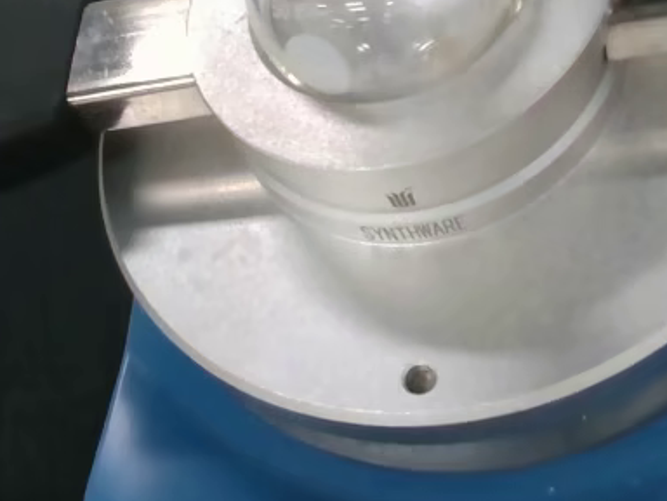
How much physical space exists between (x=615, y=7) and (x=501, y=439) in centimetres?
7.7

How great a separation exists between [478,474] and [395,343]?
3.7 cm

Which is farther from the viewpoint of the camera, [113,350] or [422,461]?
[113,350]

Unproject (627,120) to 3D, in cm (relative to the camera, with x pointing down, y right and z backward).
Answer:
(-2.3, 5.3, -19.1)

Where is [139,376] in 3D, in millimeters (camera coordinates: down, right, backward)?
(28, -44, -240)

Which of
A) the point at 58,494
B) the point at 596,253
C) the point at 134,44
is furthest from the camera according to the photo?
the point at 58,494

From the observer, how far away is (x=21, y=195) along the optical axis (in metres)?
0.353

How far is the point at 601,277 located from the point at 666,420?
3.6 centimetres

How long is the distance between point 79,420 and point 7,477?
0.025m

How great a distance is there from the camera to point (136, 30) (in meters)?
0.208

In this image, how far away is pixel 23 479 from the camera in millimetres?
306

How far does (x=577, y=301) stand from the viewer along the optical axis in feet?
0.591

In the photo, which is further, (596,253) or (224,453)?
(224,453)

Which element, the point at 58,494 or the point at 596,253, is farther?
the point at 58,494

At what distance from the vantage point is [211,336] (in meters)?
0.198

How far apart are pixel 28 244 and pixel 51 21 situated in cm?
14.1

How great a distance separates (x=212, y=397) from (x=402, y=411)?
6.5cm

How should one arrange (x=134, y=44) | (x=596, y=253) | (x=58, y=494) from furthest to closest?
(x=58, y=494) > (x=134, y=44) > (x=596, y=253)

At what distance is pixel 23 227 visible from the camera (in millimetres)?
347

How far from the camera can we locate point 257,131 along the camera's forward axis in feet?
0.599

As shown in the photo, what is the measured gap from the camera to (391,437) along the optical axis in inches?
7.41

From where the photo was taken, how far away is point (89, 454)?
0.996 ft

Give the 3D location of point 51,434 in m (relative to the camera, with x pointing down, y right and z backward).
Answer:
(0.053, -0.082, -0.310)
